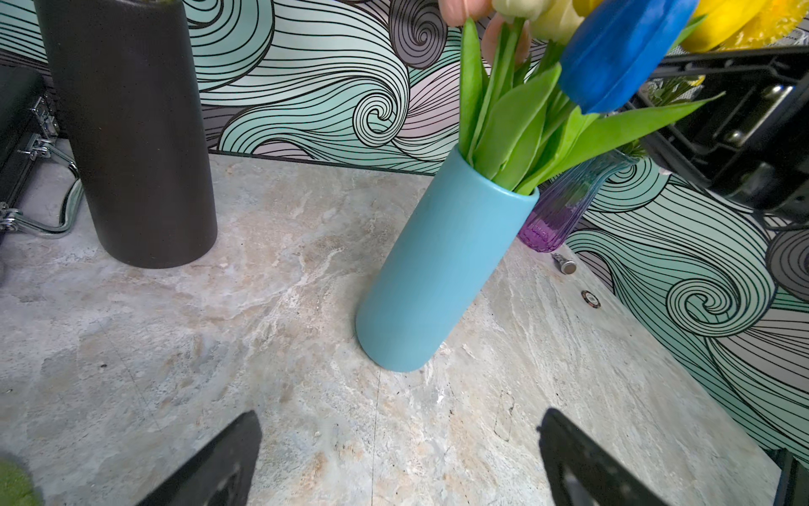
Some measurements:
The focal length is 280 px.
### After a 90-degree clockwise rotation of the image, is the black vase at <116, 44> positioned below or above the light blue vase at <467, 218>?
above

### Which answer, right or left, is the mistaken side of the gripper where the light blue vase at <467, 218> sits in the camera view?
left

### Which side of the gripper, right or left, faces toward the black vase at <116, 44> in the camera image?
left

